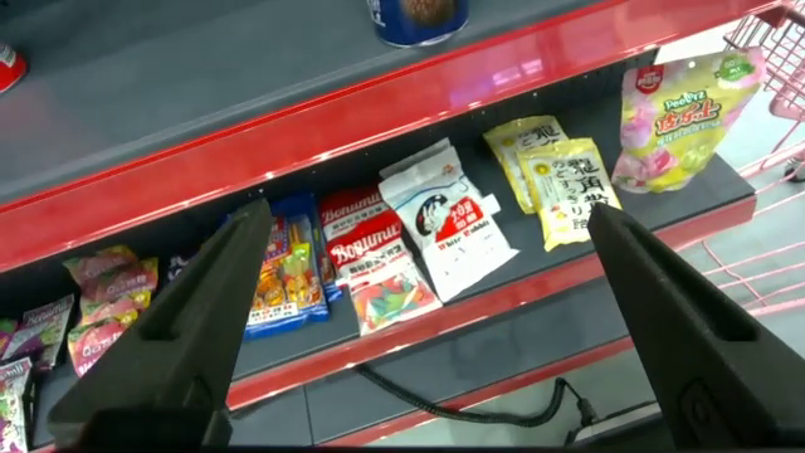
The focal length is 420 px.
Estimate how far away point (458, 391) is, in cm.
93.2
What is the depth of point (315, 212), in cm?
72.3
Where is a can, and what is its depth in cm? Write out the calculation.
Pixel: (415, 23)
Edge pixels: (375, 23), (466, 23)
Size in the image = 466 − 375 = 91 px
Physical size ≈ 5.8 cm
Distance from the camera = focal length × physical size ÷ size in the image = 420 × 5.8 ÷ 91 = 26.8 cm
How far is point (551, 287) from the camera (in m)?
0.636
